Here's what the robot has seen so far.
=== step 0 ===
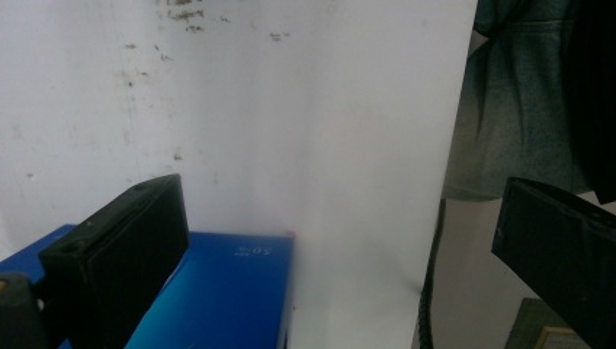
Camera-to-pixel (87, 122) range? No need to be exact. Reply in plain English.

The camera is 294 mm from pixel (87, 122).

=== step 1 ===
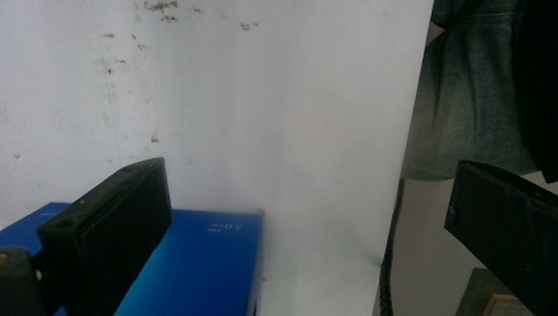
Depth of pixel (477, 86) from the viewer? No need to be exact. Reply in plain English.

Somewhere near 371 mm.

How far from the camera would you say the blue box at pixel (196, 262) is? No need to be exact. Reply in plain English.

The depth is 243 mm.

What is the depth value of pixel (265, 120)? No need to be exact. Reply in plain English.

Looks like 285 mm.

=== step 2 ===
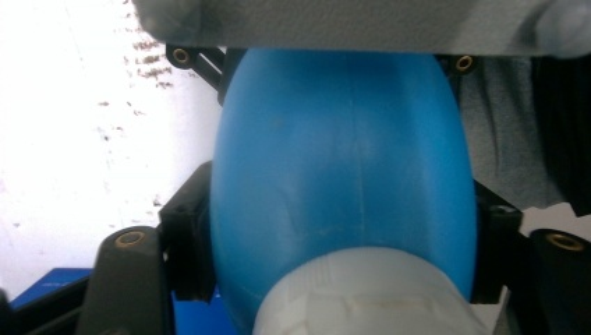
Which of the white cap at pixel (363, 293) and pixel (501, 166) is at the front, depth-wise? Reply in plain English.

Going with the white cap at pixel (363, 293).

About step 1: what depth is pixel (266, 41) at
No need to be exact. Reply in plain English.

Around 261 mm.

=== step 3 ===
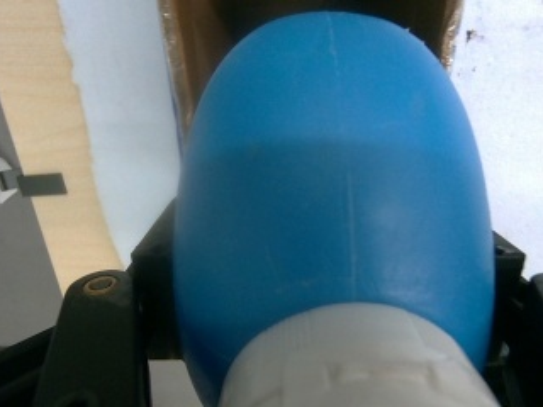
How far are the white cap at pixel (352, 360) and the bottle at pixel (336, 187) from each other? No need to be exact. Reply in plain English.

~28 mm

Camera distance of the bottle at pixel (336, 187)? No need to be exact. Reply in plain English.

About 65 mm from the camera.

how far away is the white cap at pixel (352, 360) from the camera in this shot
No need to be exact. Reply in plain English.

It's roughly 50 mm from the lens.

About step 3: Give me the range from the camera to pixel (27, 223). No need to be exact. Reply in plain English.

Roughly 1086 mm.

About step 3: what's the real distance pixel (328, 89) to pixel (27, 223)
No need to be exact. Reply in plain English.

Estimated: 1255 mm.

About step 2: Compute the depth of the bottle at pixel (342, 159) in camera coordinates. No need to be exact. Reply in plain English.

Approximately 63 mm.

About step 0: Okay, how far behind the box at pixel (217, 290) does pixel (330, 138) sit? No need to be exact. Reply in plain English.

by 44 mm

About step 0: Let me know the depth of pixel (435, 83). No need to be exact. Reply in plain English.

Somewhere near 276 mm.

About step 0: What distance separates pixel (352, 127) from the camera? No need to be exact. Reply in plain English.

The depth is 290 mm.

